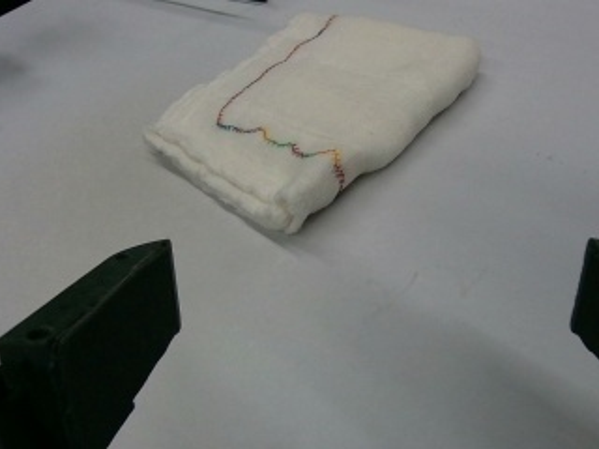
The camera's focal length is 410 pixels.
The range from the camera to the spot at pixel [274, 246] is 18.0 cm.
Comparing the spot at pixel [70, 180] and the spot at pixel [569, 174], the smaller distance from the camera belongs to the spot at pixel [569, 174].
The spot at pixel [270, 369] is at a depth of 14.6 cm.
Of the spot at pixel [201, 328] and the spot at pixel [19, 40], the camera is closer to the spot at pixel [201, 328].
Along the camera's viewing axis, the spot at pixel [508, 216] is 15.4 cm out.
The vector from the spot at pixel [201, 328] to the spot at pixel [274, 246] has a length of 4.5 cm.
